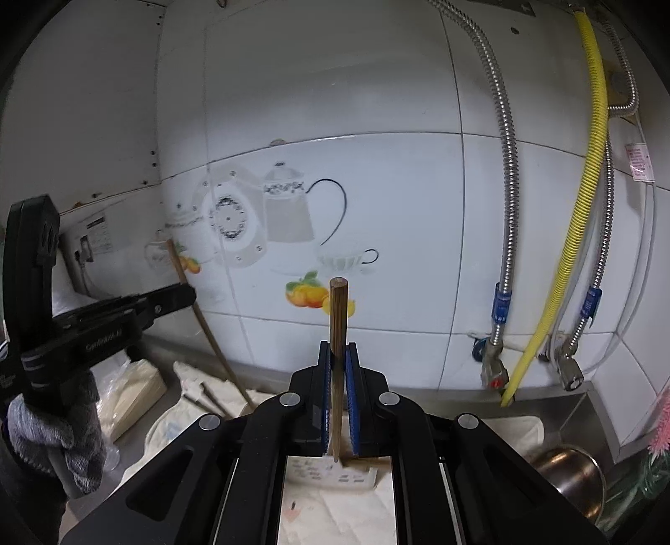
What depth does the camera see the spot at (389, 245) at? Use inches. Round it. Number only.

12

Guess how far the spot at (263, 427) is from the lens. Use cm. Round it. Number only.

6

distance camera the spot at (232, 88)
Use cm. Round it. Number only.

25

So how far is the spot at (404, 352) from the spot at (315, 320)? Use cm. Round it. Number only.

14

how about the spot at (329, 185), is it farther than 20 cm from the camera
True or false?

true

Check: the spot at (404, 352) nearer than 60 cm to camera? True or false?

true

